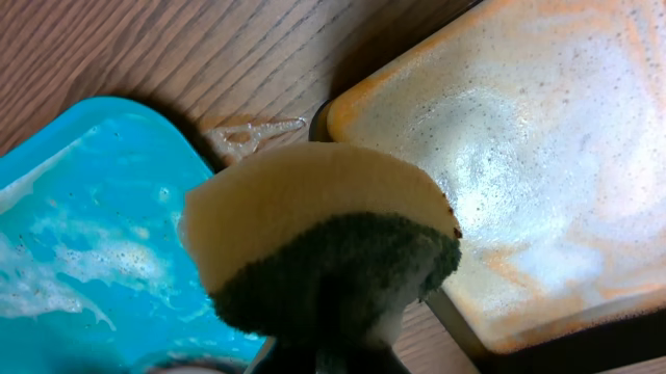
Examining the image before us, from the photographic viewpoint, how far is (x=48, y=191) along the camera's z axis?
24.8 cm

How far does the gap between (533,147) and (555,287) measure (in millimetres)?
121

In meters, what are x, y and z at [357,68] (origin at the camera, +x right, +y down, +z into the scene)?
(0.016, -0.067, 0.192)

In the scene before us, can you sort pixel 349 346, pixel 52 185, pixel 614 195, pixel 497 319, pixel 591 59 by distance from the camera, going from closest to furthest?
pixel 349 346, pixel 591 59, pixel 614 195, pixel 52 185, pixel 497 319

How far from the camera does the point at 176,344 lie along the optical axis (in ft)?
1.08

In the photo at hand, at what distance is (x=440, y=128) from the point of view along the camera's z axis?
0.645 feet

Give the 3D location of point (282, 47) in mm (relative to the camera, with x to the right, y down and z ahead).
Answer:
(-27, -78, 189)

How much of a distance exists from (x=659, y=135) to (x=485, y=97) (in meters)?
0.10

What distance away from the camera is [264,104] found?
20.7 cm

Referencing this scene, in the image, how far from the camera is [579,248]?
0.23 meters

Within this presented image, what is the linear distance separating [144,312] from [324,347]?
310 mm

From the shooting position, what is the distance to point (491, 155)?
20.3cm

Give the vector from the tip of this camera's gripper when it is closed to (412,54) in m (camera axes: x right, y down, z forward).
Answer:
(0.044, -0.104, 0.083)

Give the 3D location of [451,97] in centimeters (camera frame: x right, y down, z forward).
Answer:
(6.7, -4.9, 18.7)

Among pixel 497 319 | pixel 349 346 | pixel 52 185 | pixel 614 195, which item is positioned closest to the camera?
pixel 349 346

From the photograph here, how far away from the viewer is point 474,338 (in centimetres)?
27.7

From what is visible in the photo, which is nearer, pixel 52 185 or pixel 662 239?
pixel 662 239

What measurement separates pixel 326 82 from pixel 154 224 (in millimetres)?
170

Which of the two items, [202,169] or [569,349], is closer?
[202,169]

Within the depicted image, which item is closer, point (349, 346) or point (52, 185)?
point (349, 346)

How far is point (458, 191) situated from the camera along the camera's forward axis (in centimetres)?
21.7

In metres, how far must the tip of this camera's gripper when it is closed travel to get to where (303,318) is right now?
0.03

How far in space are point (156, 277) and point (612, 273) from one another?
35.1cm

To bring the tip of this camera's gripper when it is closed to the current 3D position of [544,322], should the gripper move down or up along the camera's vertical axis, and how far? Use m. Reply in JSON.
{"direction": "down", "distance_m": 0.074}

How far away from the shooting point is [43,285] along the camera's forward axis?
300 mm

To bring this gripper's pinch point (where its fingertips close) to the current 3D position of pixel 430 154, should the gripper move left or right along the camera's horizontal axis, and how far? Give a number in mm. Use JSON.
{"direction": "right", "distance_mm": 61}

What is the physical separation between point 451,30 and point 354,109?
0.207 feet
